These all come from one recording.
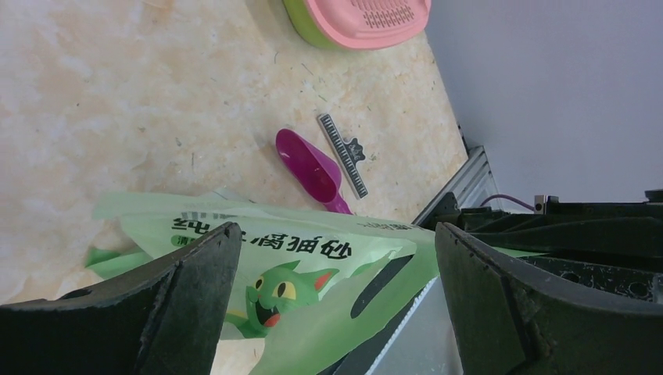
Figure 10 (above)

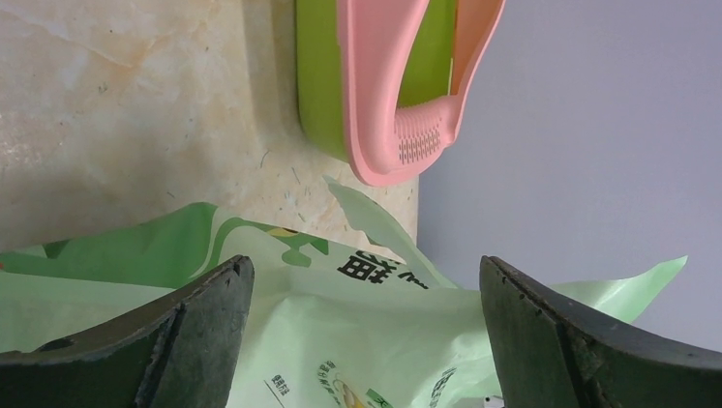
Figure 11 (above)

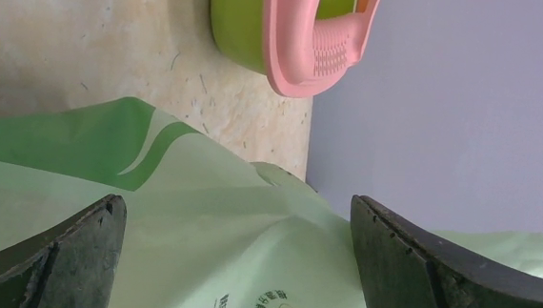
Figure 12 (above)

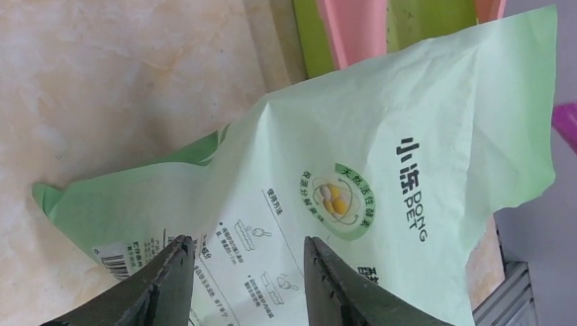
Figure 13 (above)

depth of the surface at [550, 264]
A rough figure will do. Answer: Approximately 804 millimeters.
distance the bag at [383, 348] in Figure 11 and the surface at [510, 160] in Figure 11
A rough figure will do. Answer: Estimated: 688 millimeters.
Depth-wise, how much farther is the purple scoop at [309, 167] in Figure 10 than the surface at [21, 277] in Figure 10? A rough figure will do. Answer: The purple scoop at [309, 167] in Figure 10 is farther by 162 millimeters.
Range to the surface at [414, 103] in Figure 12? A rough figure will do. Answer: It's roughly 775 millimeters from the lens.
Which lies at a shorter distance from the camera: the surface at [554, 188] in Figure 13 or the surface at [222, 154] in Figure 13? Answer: The surface at [222, 154] in Figure 13.
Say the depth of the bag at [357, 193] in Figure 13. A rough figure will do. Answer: The depth is 235 millimeters.
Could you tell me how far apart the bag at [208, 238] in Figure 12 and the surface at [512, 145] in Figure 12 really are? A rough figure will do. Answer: My estimate is 733 millimeters.
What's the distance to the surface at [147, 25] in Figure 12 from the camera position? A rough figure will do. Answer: Looks like 314 millimeters.
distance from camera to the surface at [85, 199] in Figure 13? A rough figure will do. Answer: Roughly 288 millimeters from the viewpoint.
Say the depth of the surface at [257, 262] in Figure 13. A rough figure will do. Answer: 259 millimeters from the camera.
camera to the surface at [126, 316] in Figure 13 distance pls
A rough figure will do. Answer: The surface at [126, 316] in Figure 13 sits about 75 millimeters away.
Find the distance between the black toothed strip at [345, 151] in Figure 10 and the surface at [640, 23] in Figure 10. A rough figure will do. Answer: ~564 millimeters
